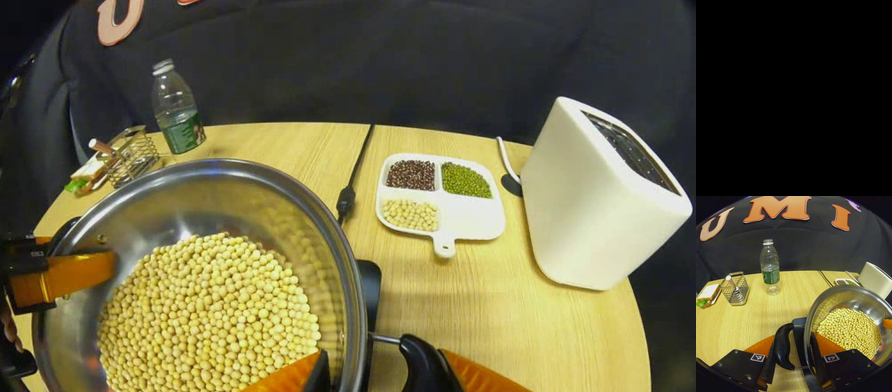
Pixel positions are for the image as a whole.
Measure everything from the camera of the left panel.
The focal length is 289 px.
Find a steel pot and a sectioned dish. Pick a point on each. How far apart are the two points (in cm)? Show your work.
Steel pot: pixel (199, 202), depth: about 19.8 cm
Sectioned dish: pixel (441, 197), depth: about 34.2 cm
Offset across the image: about 22.0 cm
Depth offset = 34.2 - 19.8 = 14.4 cm
Straight-line distance = sqrt(offset across the image^2 + depth offset^2) = sqrt(22.0^2 + 14.4^2) = 26.3 cm
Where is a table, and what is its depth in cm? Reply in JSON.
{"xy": [519, 334], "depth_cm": 23.4}
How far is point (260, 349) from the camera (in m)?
0.17
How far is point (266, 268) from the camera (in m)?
0.21
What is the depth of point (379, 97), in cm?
50.8
